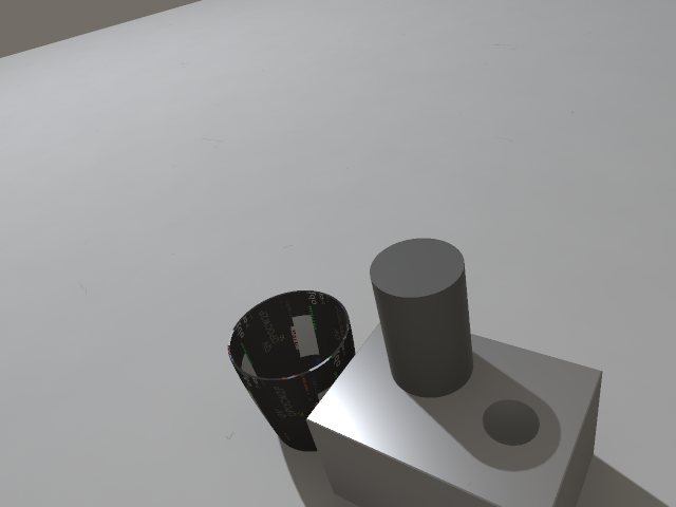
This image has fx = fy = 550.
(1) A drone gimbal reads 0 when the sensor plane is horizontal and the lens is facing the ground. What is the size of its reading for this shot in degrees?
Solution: 55
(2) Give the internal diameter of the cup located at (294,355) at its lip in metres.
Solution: 0.06
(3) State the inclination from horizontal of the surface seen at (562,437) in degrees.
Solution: 0
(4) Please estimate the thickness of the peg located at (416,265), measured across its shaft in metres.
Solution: 0.04
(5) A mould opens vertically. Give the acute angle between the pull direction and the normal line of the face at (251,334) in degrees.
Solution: 87
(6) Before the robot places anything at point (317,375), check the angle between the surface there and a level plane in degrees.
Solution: 89
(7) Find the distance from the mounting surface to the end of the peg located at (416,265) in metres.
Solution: 0.06
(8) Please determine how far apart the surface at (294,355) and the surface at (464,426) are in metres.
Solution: 0.13
